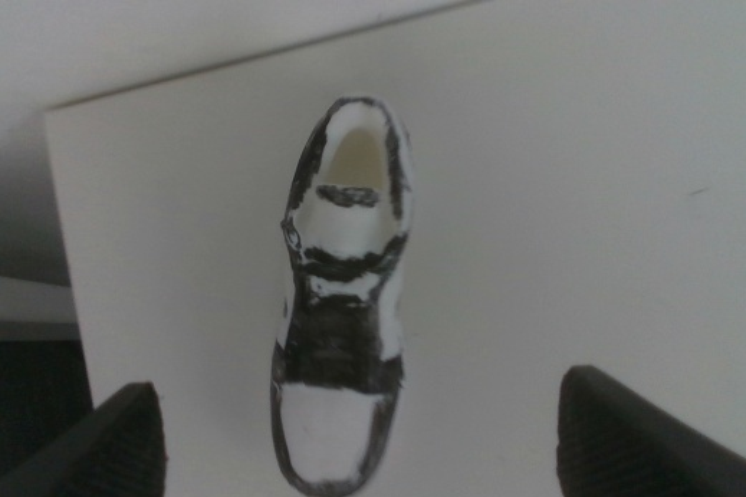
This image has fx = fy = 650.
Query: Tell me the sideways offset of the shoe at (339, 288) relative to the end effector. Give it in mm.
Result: For the shoe at (339, 288): 5mm left.
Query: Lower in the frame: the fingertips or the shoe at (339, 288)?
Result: The fingertips are lower in the frame.
